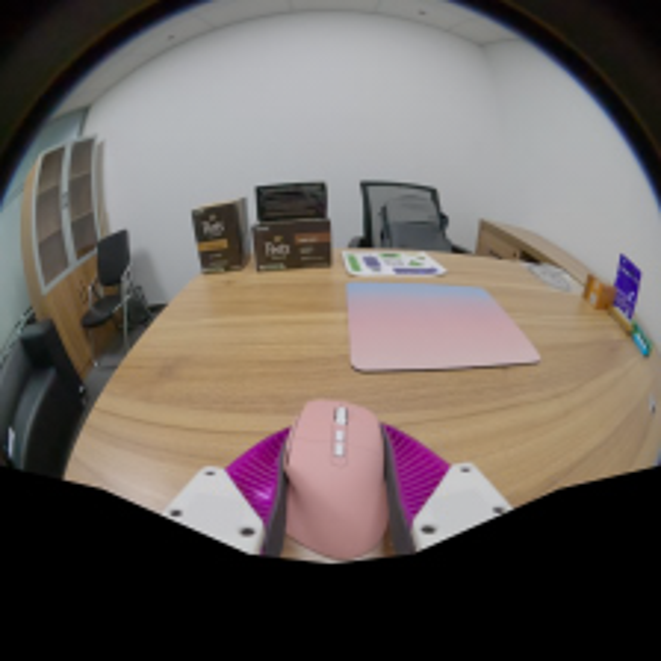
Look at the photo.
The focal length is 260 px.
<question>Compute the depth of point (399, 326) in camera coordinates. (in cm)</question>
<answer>32.5</answer>
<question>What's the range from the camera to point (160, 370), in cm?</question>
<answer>26.2</answer>
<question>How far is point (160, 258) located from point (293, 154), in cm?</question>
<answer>127.1</answer>
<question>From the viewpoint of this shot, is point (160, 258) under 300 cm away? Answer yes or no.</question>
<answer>yes</answer>
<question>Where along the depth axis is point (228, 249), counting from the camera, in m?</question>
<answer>0.476</answer>
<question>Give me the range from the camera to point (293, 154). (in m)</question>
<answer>1.346</answer>
